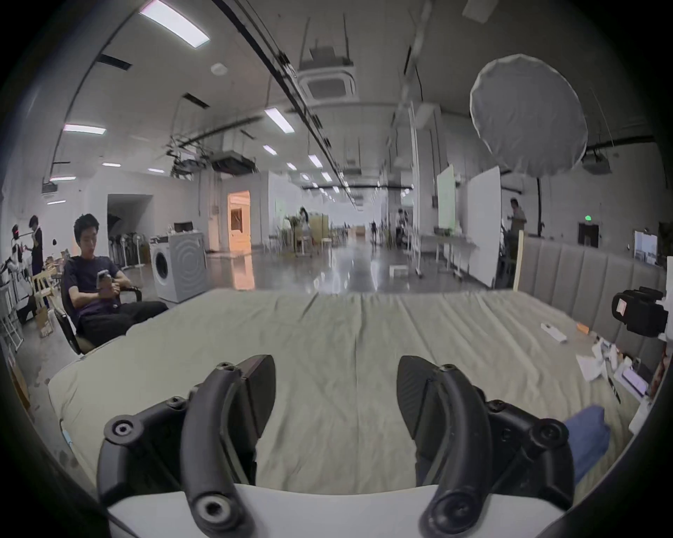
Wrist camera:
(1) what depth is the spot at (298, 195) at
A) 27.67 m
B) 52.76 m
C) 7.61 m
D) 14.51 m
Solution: C) 7.61 m
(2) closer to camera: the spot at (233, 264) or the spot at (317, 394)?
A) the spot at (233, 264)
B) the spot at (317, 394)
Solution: B) the spot at (317, 394)
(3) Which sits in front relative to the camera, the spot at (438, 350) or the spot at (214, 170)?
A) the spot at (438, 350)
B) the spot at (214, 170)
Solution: A) the spot at (438, 350)
